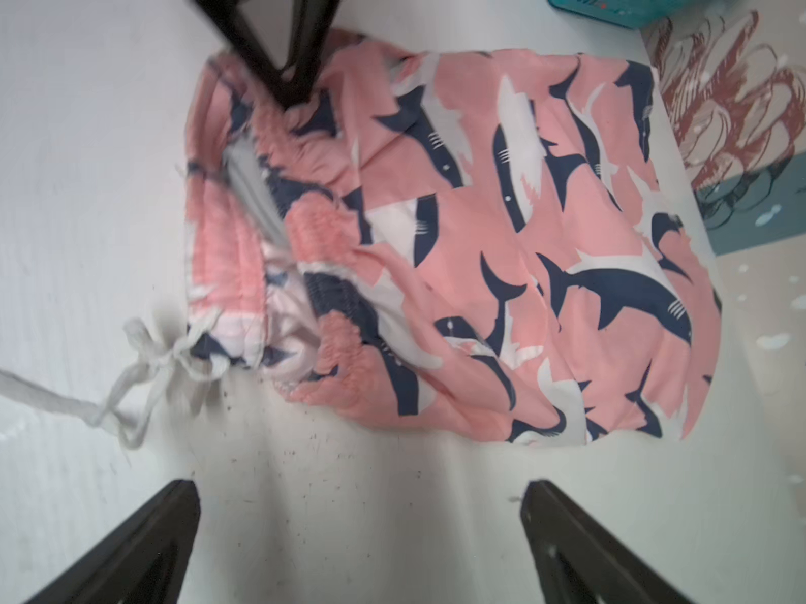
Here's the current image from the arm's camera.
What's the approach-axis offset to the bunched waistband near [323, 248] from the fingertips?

The approach depth from the fingertips to the bunched waistband near [323, 248] is about 3.4 inches.

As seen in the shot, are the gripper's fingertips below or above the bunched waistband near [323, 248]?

In the shot, the gripper's fingertips are below the bunched waistband near [323, 248].

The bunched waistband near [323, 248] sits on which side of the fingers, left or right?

Aligning the TCP with the bunched waistband near [323, 248] requires a shift to the left.

